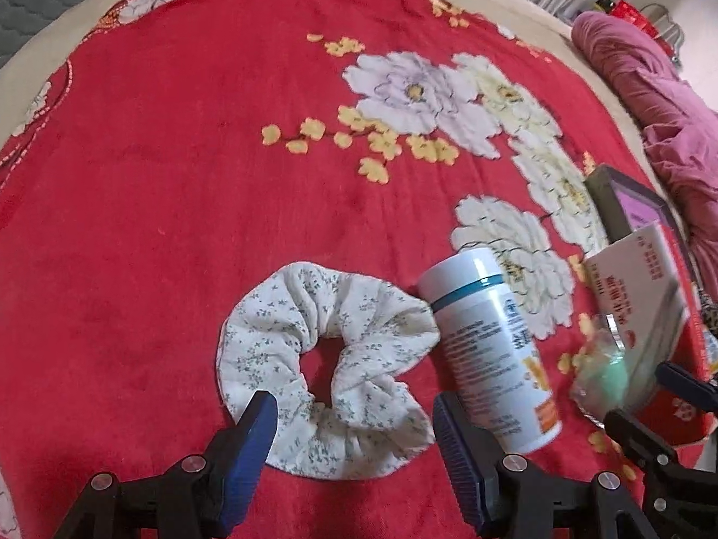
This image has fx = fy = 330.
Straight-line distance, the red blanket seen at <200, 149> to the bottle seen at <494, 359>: 21.1cm.
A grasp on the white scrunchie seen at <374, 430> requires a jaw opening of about 7.9cm.
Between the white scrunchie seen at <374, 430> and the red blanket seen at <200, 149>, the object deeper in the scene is the red blanket.
